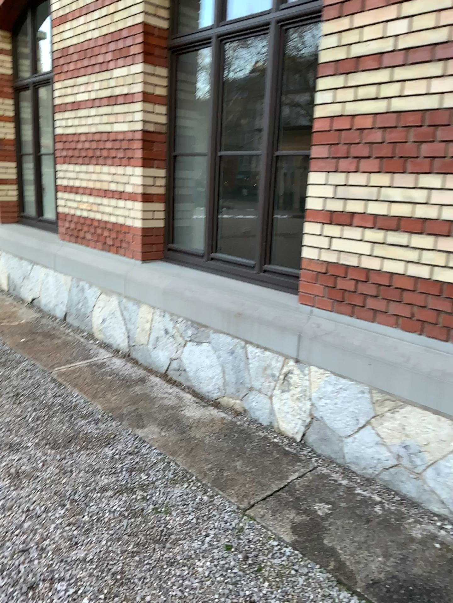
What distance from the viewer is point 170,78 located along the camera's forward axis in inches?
161

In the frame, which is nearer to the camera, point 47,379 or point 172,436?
point 172,436

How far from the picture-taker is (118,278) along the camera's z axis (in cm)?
433

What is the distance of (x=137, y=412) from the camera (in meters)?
3.37

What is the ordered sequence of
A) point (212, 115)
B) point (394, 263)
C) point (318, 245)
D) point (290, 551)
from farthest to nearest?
point (212, 115) > point (318, 245) > point (394, 263) > point (290, 551)

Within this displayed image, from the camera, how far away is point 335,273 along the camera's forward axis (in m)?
2.78

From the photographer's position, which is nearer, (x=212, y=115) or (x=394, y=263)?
(x=394, y=263)

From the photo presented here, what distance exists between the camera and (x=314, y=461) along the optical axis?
9.26 feet

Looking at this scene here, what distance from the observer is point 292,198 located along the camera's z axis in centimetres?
330

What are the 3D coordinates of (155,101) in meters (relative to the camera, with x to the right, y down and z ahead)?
(-0.57, -1.58, 4.07)

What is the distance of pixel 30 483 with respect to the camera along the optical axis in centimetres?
256

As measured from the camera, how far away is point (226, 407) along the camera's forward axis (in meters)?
3.44

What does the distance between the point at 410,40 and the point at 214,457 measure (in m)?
2.36

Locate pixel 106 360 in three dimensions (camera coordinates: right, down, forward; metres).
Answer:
(-1.01, 0.55, 4.21)

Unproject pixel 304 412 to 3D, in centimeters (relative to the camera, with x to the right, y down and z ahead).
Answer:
(47, 69, 295)

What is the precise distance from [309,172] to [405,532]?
74.7 inches

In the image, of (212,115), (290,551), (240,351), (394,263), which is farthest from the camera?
(212,115)

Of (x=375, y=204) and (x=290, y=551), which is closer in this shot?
(x=290, y=551)

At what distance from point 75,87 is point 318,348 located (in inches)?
140

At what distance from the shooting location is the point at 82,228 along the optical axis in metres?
4.93

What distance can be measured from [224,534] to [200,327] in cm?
160

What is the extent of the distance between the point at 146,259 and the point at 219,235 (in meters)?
0.80

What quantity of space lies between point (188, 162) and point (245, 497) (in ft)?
8.66
